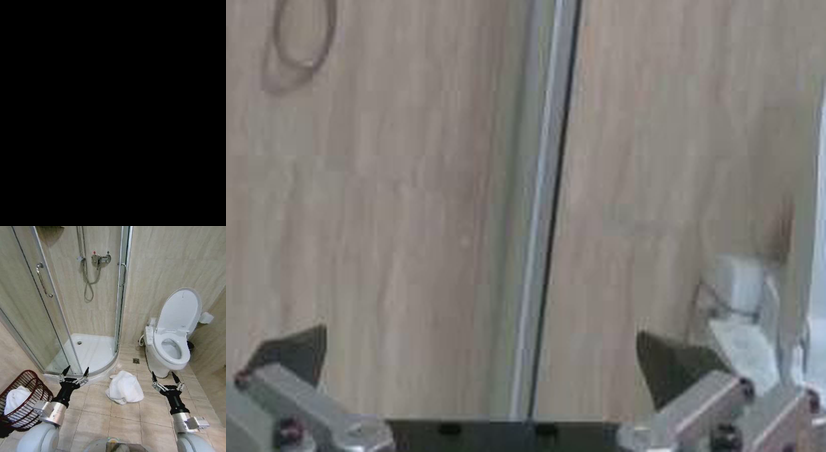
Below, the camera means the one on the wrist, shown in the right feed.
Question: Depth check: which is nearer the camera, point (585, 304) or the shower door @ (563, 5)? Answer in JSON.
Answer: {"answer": "shower door @ (563, 5)"}

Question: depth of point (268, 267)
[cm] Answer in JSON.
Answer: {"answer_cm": 128.0}

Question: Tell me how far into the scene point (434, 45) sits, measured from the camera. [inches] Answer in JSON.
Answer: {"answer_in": 50.1}

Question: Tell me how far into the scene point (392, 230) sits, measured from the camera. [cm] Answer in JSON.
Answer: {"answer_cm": 131.1}

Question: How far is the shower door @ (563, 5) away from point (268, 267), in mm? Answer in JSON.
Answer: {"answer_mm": 735}

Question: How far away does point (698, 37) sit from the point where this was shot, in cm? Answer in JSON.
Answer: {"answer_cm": 136.2}

